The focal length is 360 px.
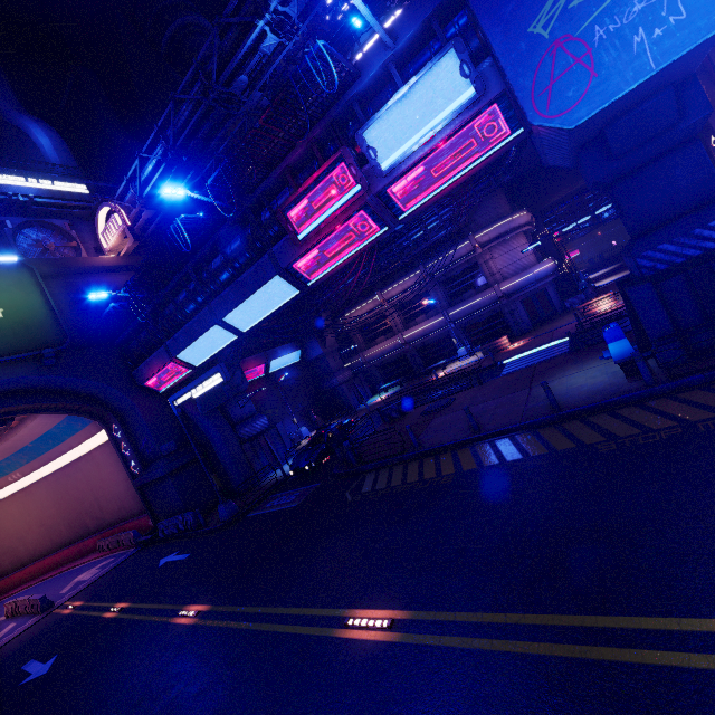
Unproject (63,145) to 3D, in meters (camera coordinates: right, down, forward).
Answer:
(-24.88, -17.90, 30.22)

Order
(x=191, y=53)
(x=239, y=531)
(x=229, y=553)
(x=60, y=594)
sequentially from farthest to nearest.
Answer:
(x=191, y=53), (x=60, y=594), (x=239, y=531), (x=229, y=553)

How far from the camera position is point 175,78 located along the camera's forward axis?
3941 centimetres

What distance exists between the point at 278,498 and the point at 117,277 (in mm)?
19335

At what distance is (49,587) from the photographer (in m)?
25.8

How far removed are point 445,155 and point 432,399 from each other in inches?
618

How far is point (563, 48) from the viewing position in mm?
8680

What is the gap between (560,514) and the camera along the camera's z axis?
7527 mm

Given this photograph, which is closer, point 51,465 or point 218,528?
point 218,528

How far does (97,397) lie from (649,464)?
28.0 meters

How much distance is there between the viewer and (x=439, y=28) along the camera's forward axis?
32.9ft

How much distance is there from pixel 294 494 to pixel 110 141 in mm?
45582

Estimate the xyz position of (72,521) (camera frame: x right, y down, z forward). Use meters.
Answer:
(-24.66, 14.14, 30.89)

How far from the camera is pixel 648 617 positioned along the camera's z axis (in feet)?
15.8

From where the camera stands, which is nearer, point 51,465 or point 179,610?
point 179,610

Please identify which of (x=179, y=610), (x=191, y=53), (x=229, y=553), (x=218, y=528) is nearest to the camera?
(x=179, y=610)

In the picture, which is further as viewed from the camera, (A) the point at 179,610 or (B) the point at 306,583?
(A) the point at 179,610

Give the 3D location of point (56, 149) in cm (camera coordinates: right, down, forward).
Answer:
(-2499, -1729, 2967)

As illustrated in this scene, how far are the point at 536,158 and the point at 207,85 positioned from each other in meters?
25.7

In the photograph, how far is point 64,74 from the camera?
45.4 meters

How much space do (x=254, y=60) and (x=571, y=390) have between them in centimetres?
2282

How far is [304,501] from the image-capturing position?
1652 cm

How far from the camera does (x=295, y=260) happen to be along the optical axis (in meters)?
14.8
